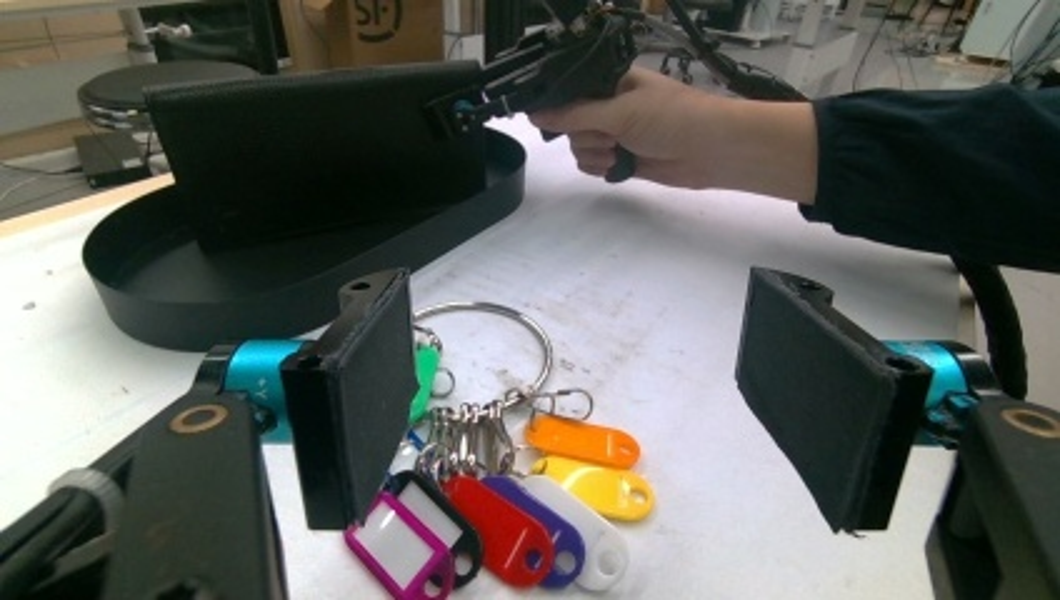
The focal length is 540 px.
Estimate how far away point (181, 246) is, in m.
0.34
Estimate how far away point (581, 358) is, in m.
0.27
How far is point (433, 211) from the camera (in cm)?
38.7
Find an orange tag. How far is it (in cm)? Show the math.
Position in the image: (568, 438)
Edges: (526, 429), (638, 453)
Apparent span = √((638 - 526)² + (453 - 429)²) = 115 px
True span ≈ 4.7 cm
Depth = focal length · true span / apparent span = 540 · 4.7 / 115 = 22.1 cm
